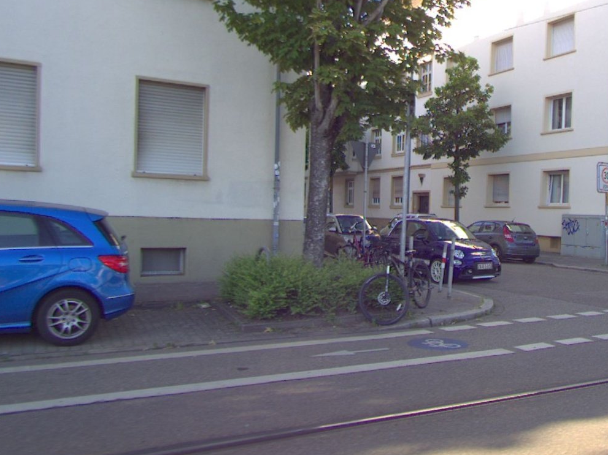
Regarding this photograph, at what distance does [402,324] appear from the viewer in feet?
26.7

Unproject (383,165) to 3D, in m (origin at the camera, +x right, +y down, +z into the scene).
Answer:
(5.20, -3.88, 38.56)

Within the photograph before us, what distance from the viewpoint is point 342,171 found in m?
44.2

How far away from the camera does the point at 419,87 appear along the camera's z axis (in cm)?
887

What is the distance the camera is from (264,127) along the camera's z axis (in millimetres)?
11785

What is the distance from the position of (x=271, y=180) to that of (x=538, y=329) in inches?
235

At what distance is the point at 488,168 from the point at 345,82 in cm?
2183

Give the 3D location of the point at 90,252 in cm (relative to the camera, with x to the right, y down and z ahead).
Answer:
(-241, 28, 732)

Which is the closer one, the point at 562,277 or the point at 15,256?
the point at 15,256

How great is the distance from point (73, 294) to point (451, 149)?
22.8 meters

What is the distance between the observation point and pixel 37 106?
10.4 m

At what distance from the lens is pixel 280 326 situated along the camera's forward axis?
806 cm

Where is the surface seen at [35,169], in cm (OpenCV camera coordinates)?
(-426, -90, 1040)

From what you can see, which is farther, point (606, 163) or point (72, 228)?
point (606, 163)

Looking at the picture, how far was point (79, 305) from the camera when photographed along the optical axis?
7316 mm

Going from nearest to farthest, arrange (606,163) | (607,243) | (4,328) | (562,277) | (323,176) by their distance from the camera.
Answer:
(4,328) < (323,176) < (562,277) < (606,163) < (607,243)

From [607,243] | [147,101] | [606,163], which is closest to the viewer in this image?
[147,101]

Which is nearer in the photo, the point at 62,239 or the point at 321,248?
the point at 62,239

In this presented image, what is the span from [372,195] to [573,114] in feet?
60.0

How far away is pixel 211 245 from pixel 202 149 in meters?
1.71

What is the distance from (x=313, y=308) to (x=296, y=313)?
0.31 meters

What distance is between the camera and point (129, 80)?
10840mm

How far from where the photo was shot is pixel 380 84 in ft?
29.5
